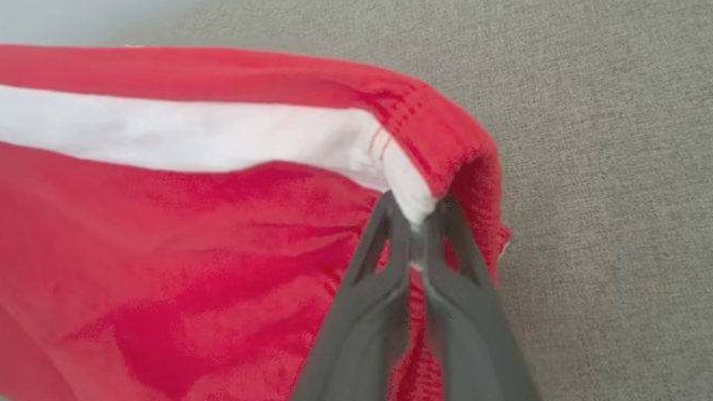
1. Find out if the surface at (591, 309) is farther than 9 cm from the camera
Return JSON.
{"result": true}
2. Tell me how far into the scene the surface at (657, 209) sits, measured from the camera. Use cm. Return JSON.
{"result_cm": 15.8}
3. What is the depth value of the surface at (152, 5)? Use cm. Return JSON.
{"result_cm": 56.0}
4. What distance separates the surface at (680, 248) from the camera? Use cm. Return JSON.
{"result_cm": 15.0}
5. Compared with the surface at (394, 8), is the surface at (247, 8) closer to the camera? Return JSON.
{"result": false}
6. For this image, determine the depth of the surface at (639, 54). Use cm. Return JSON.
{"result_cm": 18.0}
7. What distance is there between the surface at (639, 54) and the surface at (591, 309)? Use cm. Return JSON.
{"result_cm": 9.7}
